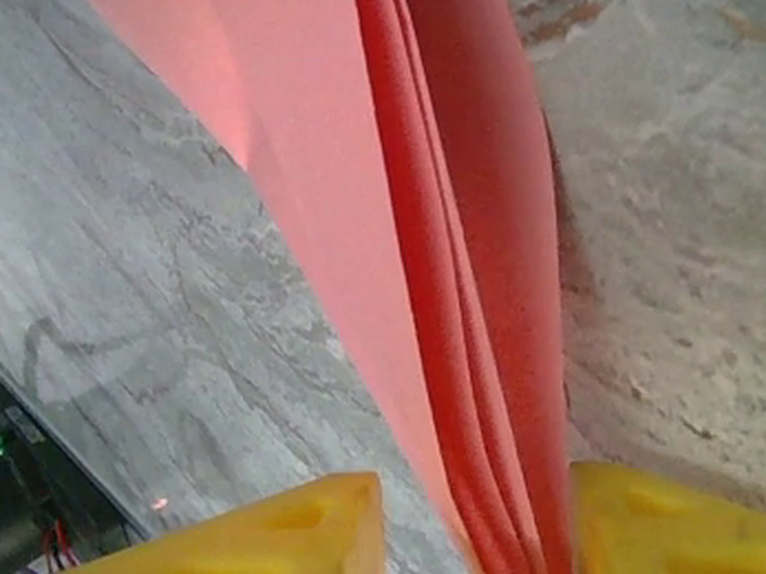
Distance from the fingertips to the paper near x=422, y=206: 1.3 inches.
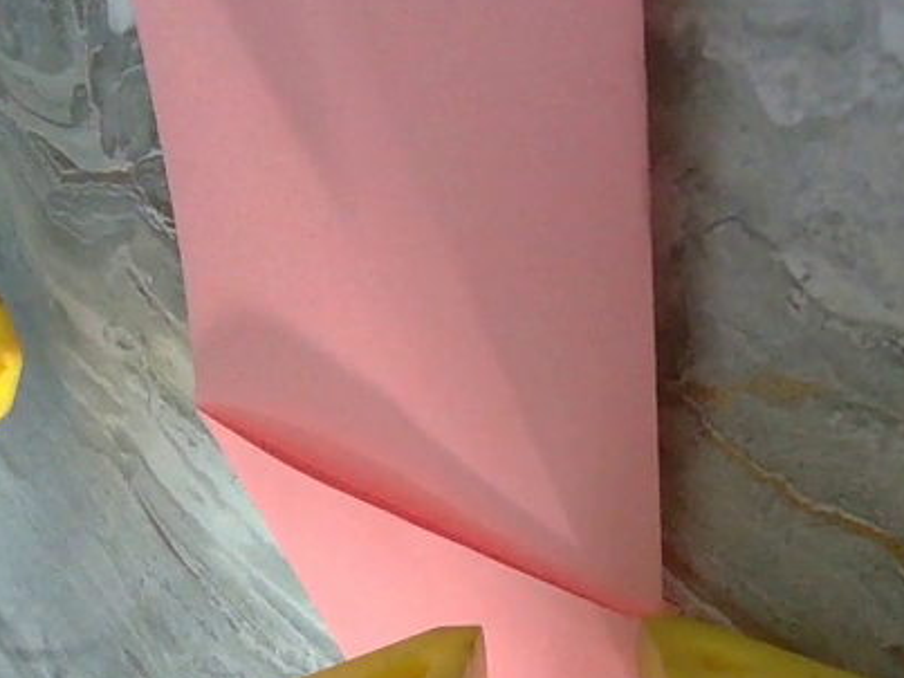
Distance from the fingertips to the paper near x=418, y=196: 2.2 inches.
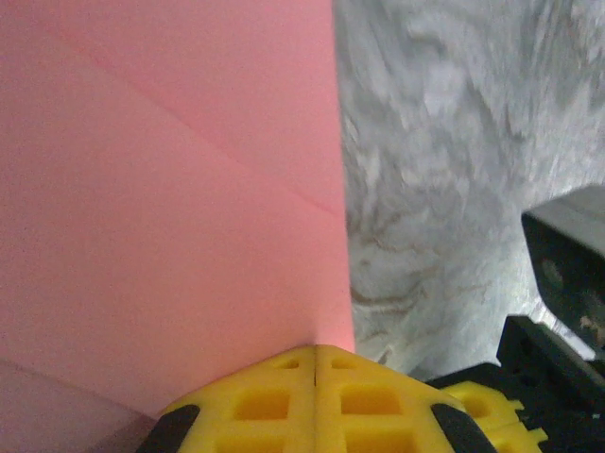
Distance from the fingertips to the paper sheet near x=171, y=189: 2.3 inches.
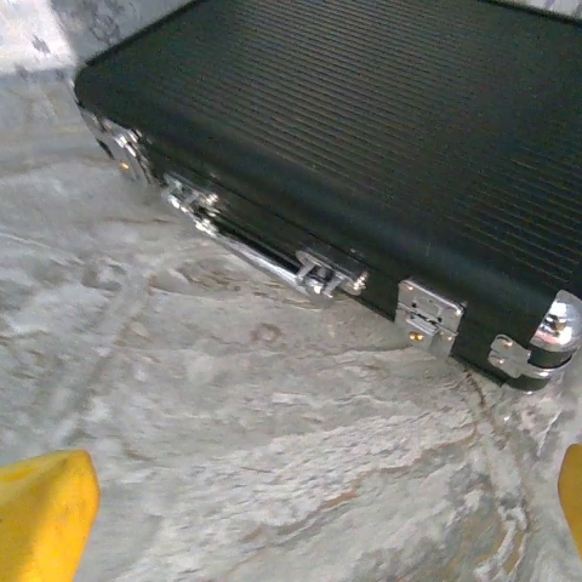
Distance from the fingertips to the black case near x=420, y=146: 6.2 inches.
